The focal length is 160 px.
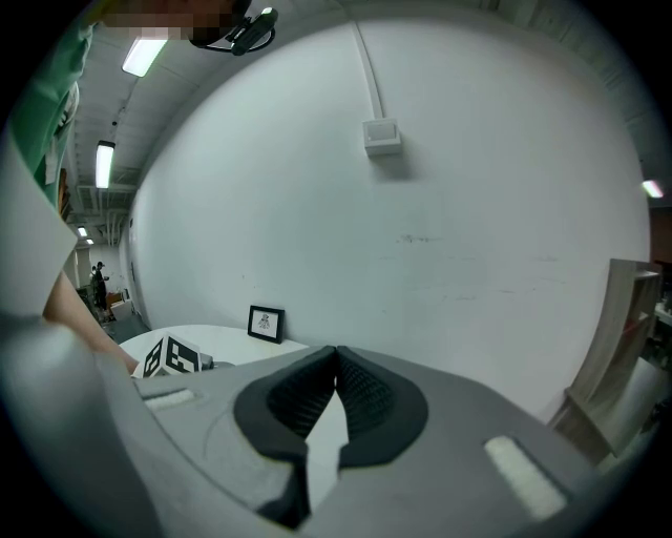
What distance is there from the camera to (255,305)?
1.789ft

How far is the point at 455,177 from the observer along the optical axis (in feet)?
1.023

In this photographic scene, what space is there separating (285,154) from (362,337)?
61.8 centimetres

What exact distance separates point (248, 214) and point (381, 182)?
1.484ft

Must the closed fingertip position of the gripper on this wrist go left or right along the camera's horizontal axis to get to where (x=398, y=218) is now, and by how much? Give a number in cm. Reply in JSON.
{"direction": "right", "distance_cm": 15.7}

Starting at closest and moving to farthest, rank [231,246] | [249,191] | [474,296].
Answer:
[474,296], [249,191], [231,246]

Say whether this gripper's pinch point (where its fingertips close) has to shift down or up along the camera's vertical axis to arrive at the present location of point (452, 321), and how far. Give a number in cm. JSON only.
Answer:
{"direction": "down", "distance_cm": 8.5}

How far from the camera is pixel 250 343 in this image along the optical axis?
19.02 inches

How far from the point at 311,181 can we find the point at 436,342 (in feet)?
1.890

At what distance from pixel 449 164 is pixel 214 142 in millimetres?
979

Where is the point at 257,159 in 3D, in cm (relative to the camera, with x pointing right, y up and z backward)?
(-28.7, 39.4, -46.5)

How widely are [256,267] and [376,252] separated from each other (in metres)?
0.404

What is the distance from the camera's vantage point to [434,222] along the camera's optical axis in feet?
1.132

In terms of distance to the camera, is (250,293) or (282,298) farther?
(250,293)

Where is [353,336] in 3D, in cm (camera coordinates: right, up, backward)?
(4.5, -19.9, -44.4)

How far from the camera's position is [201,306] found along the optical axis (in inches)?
26.85

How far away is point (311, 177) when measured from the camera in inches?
16.51

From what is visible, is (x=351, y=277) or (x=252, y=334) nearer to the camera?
(x=351, y=277)

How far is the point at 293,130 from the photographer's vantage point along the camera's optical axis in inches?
16.28

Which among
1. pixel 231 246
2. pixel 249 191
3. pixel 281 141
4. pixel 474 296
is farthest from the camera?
pixel 231 246

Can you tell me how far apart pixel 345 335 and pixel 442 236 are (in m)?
0.377

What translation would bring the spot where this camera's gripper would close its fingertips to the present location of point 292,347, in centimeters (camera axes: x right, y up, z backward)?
(-13.9, -19.7, -36.1)

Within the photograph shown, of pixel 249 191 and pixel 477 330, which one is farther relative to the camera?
pixel 249 191

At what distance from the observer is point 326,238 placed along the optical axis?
0.431 metres

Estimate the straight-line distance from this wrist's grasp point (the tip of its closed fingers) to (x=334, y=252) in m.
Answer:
0.338

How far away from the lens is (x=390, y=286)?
0.397 metres

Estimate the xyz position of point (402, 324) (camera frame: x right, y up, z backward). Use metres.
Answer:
(0.175, -0.148, -0.397)
